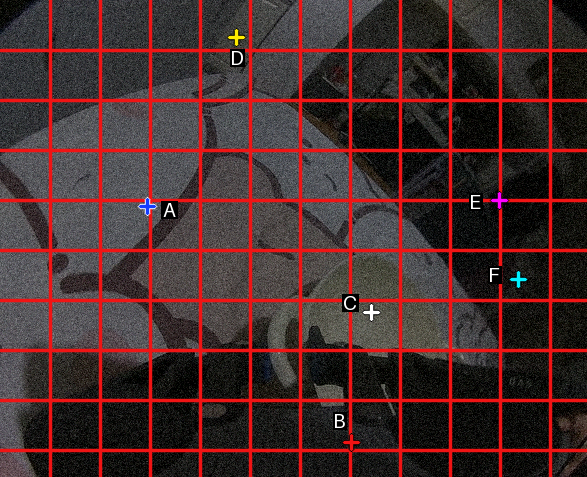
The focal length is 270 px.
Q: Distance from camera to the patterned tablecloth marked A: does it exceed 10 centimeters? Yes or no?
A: Yes
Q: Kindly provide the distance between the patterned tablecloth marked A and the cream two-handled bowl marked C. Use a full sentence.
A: Taking depth into account, the patterned tablecloth marked A and the cream two-handled bowl marked C are 20 centimeters apart.
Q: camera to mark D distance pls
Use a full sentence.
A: From the lens, mark D is about 148 centimeters away.
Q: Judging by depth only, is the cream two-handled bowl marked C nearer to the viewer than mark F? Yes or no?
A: Yes
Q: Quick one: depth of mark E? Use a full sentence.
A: In this image, the depth of mark E is roughly 154 centimeters.
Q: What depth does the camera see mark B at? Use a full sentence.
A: Mark B has a depth from the camera of 5 centimeters.
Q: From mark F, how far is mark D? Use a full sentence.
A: The distance from mark F to mark D is 309 centimeters.
